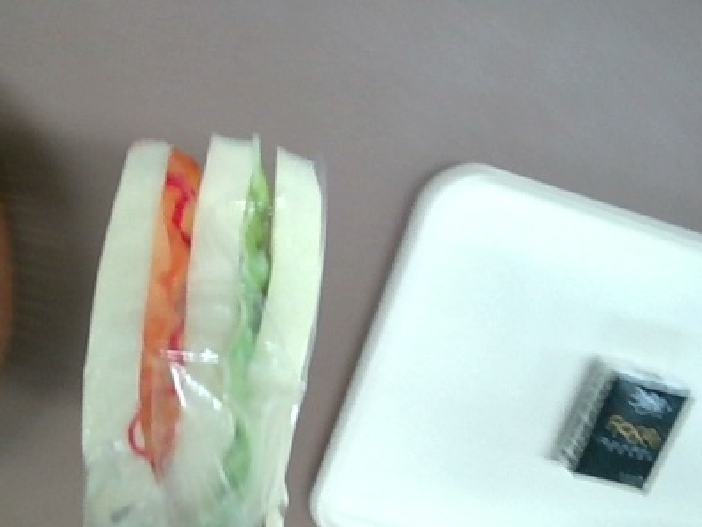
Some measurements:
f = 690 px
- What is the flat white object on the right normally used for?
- It looks like a tray, which is normally used for holding or carrying things such as food.
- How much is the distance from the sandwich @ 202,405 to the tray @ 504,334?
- 0.347 metres
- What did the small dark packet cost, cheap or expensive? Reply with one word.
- Unknown
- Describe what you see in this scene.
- A sandwich in clear plastic wrap, with orange and green fillings between white bread, lies on a grey-brown surface. To its right is a white tray with a small dark packet on it. Part of an orange-brown object shows at the left edge.
